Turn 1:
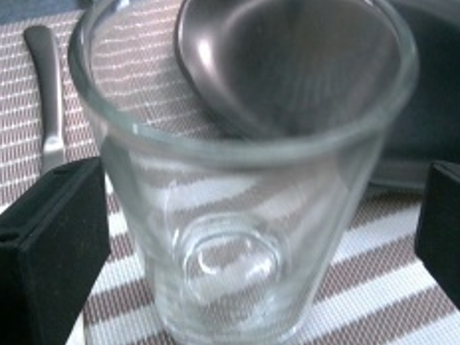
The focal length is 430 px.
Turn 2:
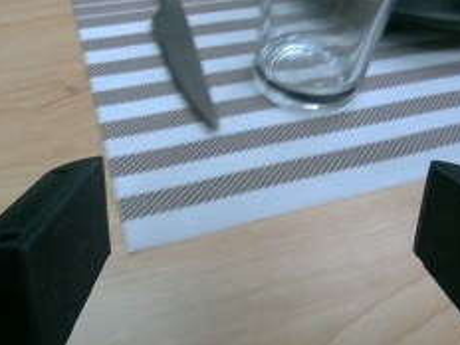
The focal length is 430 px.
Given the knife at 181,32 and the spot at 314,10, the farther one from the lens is the knife at 181,32.
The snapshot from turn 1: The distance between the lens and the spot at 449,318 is 15.8 cm.
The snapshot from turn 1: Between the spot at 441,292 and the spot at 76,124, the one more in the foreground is the spot at 441,292.
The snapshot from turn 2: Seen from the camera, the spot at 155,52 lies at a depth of 23.9 cm.
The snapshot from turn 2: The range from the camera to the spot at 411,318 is 15.7 cm.
